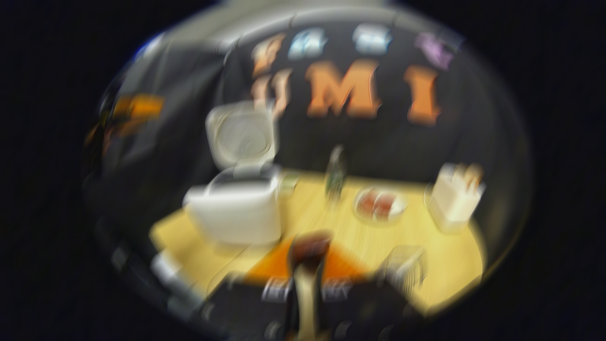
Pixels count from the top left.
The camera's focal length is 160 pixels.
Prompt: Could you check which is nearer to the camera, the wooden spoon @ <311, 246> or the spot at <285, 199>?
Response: the wooden spoon @ <311, 246>

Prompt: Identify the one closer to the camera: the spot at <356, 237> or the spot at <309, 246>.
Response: the spot at <309, 246>

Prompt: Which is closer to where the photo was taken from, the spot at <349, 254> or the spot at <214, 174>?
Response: the spot at <349, 254>

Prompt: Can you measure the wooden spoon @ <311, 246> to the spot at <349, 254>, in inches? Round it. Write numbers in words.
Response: eleven inches

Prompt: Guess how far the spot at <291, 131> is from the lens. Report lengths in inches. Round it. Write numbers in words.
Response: thirty-three inches

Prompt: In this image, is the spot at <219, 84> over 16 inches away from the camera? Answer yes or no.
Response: yes

